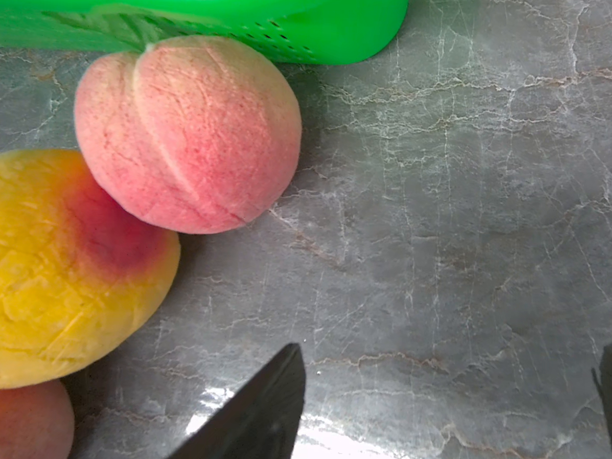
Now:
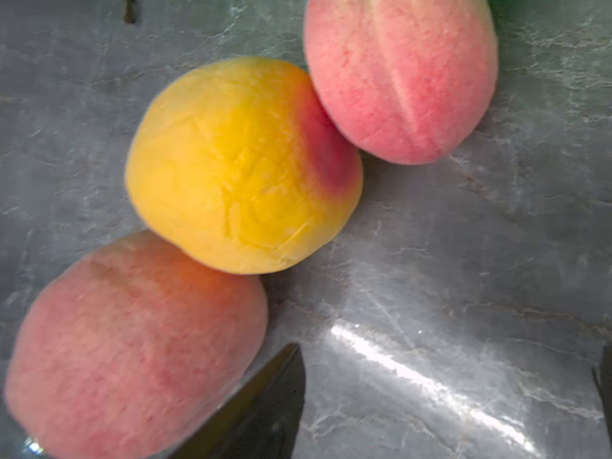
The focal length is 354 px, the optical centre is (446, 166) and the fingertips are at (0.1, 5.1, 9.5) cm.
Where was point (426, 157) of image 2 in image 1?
[222, 223]
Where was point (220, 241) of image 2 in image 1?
out of view
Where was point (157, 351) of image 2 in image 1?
out of view
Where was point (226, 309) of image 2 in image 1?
out of view
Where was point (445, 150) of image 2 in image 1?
[242, 213]
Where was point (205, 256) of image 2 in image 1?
out of view
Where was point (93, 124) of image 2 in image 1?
out of view
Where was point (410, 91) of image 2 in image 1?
[179, 162]
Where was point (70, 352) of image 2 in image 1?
out of view
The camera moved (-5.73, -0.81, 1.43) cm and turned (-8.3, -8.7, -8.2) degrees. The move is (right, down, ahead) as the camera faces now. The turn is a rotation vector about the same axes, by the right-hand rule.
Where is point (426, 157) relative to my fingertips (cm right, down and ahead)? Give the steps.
Same point in image 1: (222, 223)
Lens distortion: small
Corrected for the turn = (222, 223) rotated by (8.3, 8.7, 8.2) degrees = (290, 143)
Disparity in x = 290 − 426 = -136 px
Pixels from centre = 290 − 446 = -156 px
Depth = (focal length × move right − pixels from centre × move ahead) ÷ disparity = (354 × (-5.73) − (-156) × 1.43) ÷ (-136) = (-2028.42 − (-223.08)) ÷ (-136) = -1805.34 ÷ (-136) = 13.3 cm
Right of the camera = (x − centre x) × depth ÷ focal length = (426 − 446) × 13.3 ÷ 354 = -0.8 cm
Down from the camera = (y − centre y) × depth ÷ focal length = (157 − 166) × 13.3 ÷ 354 = -0.3 cm
From the fingertips = (right, down, depth) − fingertips = (-0.8, -0.3, 13.3) − (0.1, 5.1, 9.5) = (-0.9, -5.4, 3.8) cm
Would the fingertips close on that exact spot? no
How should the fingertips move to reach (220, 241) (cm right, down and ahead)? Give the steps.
Same point in image 1: out of view, so can't triangulate
Depth ≈ 11.7 cm
Right of the camera ≈ -7.5 cm
Down from the camera ≈ 2.3 cm
From the fingertips = (right, down, depth) − fingertips = (-7.5, 2.3, 11.7) − (0.1, 5.1, 9.5) = (-7.6, -2.8, 2.2) cm
Would the fingertips close on that exact spot? no
